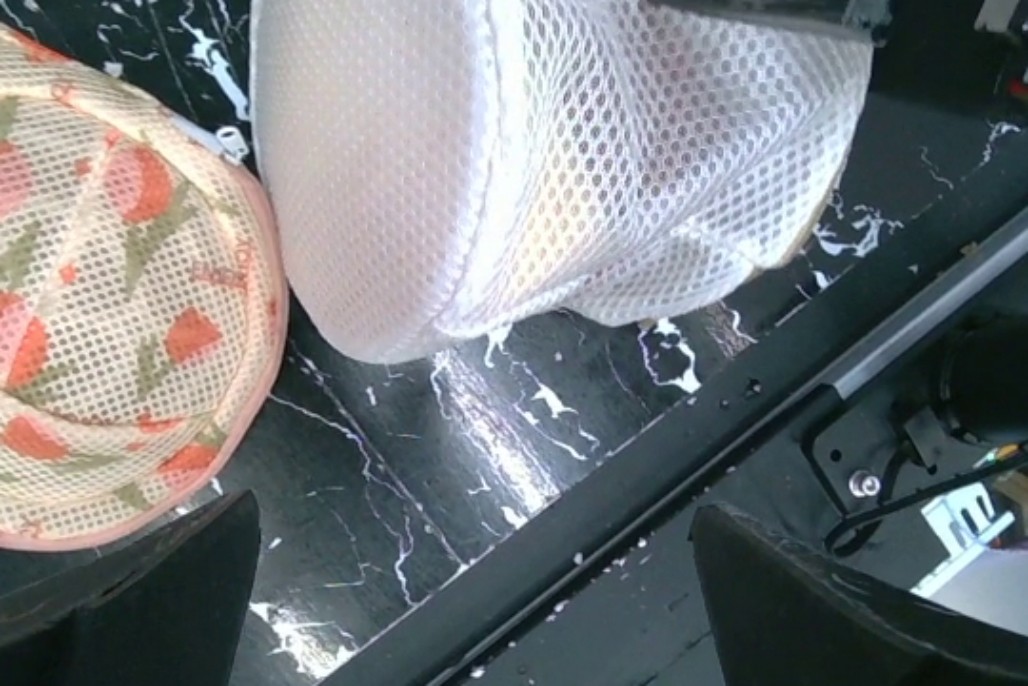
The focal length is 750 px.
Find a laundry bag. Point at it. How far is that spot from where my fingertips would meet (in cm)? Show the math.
Where the fingertips would meet: pixel (480, 517), depth: about 14.9 cm
Laundry bag: pixel (497, 138), depth: about 18.5 cm
Forward = object depth - fingertip depth = 18.5 - 14.9 = 3.6 cm
Right of the fingertips: about 0.4 cm
Down from the fingertips: about -9.0 cm
Straight-line distance = sqrt(forward^2 + right^2 + down^2) = sqrt(3.6^2 + 0.4^2 + (-9.0)^2) = 9.7 cm
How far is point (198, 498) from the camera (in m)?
0.32
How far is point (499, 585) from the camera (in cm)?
35.3
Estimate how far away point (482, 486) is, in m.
0.34
